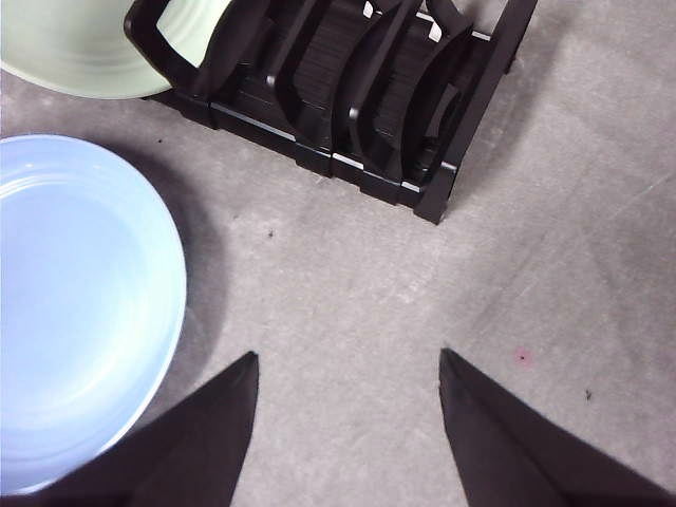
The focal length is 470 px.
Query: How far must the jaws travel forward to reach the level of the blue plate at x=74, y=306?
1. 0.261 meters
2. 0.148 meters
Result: 2
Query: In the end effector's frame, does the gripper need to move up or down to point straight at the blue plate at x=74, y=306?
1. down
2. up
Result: 1
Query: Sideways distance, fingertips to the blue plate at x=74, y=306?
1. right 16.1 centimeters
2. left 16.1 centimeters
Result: 2
